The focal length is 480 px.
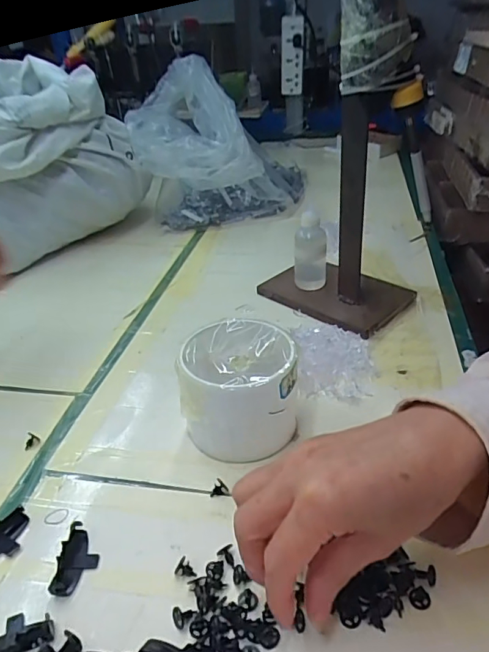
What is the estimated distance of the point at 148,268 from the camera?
65.4 centimetres

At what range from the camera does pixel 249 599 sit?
267 millimetres

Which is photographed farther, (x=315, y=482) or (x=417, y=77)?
(x=417, y=77)

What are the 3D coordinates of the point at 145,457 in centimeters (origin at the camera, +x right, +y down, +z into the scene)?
(-7.5, 9.8, 36.0)

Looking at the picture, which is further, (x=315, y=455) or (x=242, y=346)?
(x=242, y=346)

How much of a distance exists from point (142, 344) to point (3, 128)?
0.993 ft

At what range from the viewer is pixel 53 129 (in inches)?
23.29

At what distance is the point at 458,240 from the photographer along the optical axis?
29.00 inches

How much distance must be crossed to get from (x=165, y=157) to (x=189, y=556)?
0.527 meters

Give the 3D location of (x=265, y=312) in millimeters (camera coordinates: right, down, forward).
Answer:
(23, -14, 526)

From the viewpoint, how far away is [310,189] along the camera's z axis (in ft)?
2.752

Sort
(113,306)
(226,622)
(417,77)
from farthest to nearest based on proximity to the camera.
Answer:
(113,306) > (417,77) > (226,622)

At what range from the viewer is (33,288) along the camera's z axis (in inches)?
22.96

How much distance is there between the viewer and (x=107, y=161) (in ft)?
2.138

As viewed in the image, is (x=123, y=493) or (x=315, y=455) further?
(x=123, y=493)

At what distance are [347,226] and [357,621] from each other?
0.350m

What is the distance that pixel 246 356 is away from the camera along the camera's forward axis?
0.351 m

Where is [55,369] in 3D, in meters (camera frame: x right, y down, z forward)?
(-0.184, 0.042, 0.467)

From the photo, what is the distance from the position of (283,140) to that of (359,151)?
0.852 meters

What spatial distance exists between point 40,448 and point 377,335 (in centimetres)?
32.0

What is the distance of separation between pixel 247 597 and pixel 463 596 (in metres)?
0.118

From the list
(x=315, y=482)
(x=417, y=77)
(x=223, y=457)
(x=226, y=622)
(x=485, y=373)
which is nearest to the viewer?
(x=315, y=482)

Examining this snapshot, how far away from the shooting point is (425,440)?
0.227m
